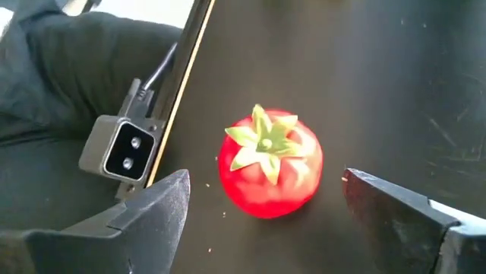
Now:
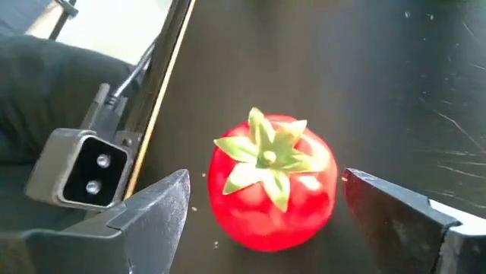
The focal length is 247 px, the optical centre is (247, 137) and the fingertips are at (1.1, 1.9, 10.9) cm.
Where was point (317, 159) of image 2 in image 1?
[304, 147]
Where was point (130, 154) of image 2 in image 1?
[156, 138]
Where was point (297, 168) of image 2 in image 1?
[287, 152]
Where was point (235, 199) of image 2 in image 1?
[239, 175]
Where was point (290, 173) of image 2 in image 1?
[281, 157]
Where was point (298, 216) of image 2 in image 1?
[288, 190]
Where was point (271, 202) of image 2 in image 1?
[266, 177]
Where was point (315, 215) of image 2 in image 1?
[301, 190]
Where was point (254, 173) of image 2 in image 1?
[254, 155]
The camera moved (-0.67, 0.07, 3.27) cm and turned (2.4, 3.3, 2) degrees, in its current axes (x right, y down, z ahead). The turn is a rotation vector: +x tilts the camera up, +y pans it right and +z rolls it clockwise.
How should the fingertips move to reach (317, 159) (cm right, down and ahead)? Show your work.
In image 1: (304, 147)
Lens distortion: small
With the camera's turn undone = (304, 147) rotated by (-2.4, -3.3, -2) degrees = (290, 155)
Shift in x = 290 − 317 = -27 px
Pixels from centre = 290 − 247 = 43 px
Depth = (focal length × move right − pixels from centre × move ahead) ÷ shift = (247 × (-0.67) − 43 × 3.27) ÷ (-27) = (-165.49 − 140.61) ÷ (-27) = -306.1 ÷ (-27) = 11.3 cm
Right of the camera = (x − centre x) × depth ÷ focal length = (317 − 247) × 11.3 ÷ 247 = 3.2 cm
Down from the camera = (y − centre y) × depth ÷ focal length = (159 − 137) × 11.3 ÷ 247 = 1.0 cm
Offset = (right, down, depth) − fingertips = (3.2, 1.0, 11.3) − (1.1, 1.9, 10.9) = (2.1, -0.9, 0.4) cm
Between the fingers? maybe
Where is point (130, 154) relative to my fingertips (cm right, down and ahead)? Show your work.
In image 1: (156, 138)
Lens distortion: small
With the camera's turn undone = (156, 138) rotated by (-2.4, -3.3, -2) degrees = (140, 152)
Shift in x = 140 − 130 = 10 px
Pixels from centre = 140 − 247 = -107 px
Depth = (focal length × move right − pixels from centre × move ahead) ÷ shift = (247 × (-0.67) − (-107) × 3.27) ÷ 10 = (-165.49 − (-349.89)) ÷ 10 = 184.4 ÷ 10 = 18.4 cm
Right of the camera ≈ -8.9 cm
Down from the camera ≈ 1.2 cm
Offset = (right, down, depth) − fingertips = (-8.9, 1.2, 18.4) − (1.1, 1.9, 10.9) = (-10.0, -0.7, 7.5) cm
Between the fingers? no
